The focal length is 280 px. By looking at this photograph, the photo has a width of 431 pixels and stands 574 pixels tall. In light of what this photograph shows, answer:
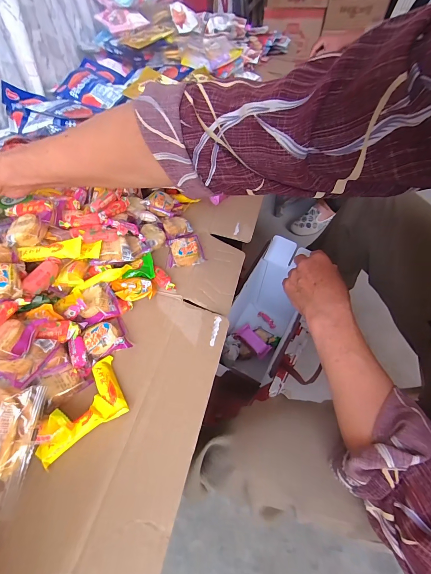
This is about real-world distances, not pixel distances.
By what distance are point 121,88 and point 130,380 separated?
73.4 cm

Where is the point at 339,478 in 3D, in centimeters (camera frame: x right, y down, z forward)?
(11.3, 17.3, 25.5)

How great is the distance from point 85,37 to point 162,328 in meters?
0.99

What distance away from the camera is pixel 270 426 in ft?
0.94

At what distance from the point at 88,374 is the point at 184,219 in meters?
0.27

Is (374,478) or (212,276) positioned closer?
(374,478)

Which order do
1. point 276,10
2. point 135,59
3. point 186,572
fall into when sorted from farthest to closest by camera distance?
point 276,10 > point 135,59 > point 186,572

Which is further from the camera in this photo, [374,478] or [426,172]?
[374,478]

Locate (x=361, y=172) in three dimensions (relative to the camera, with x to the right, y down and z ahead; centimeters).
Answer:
(10.4, -8.2, 20.1)

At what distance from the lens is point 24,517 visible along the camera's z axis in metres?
0.24

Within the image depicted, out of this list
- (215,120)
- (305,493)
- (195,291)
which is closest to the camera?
(215,120)

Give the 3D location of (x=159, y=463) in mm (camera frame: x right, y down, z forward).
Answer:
(-57, 178, 284)

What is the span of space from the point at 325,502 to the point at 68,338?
31.0cm

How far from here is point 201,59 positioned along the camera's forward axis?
2.521 feet

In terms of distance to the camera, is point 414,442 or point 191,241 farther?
point 191,241

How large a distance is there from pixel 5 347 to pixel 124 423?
0.446ft

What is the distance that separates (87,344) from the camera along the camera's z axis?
32.7 cm

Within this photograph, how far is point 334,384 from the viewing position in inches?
11.83

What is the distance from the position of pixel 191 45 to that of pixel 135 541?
3.404ft

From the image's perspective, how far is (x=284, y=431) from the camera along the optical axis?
0.28 meters

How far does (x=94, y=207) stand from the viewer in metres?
0.41

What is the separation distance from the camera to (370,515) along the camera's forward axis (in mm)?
247

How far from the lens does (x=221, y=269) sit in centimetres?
45.1
